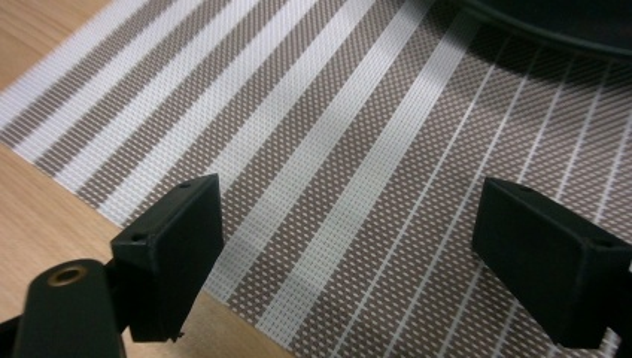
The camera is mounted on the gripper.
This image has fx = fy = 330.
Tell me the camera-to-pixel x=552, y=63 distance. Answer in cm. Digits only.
12.7
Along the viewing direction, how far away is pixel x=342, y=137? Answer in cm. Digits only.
11.8
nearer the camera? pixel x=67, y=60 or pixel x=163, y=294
pixel x=163, y=294
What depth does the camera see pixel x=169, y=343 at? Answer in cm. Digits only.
9.5
